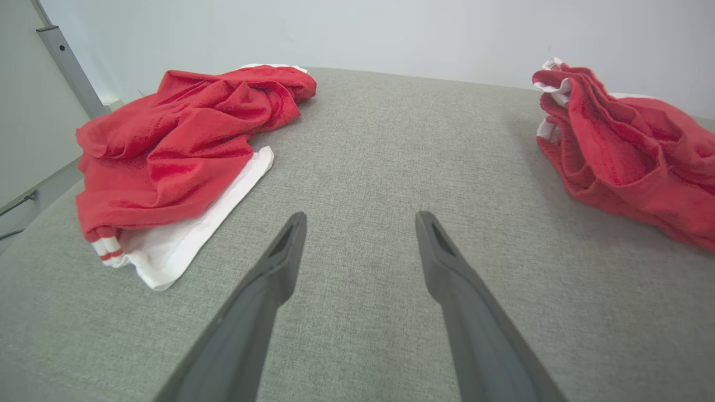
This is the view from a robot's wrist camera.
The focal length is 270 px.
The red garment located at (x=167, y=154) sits 0.199 m from the camera.
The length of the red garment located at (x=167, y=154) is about 0.225 m.
